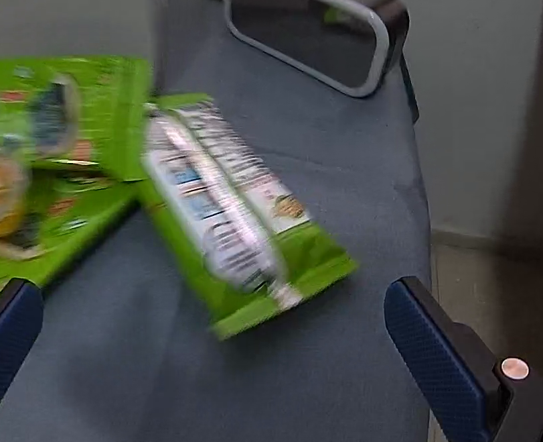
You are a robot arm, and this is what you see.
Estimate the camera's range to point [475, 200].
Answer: ~81 centimeters
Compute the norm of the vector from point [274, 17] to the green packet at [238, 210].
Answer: ~17 centimeters
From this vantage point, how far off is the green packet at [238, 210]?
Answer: ~19 centimeters
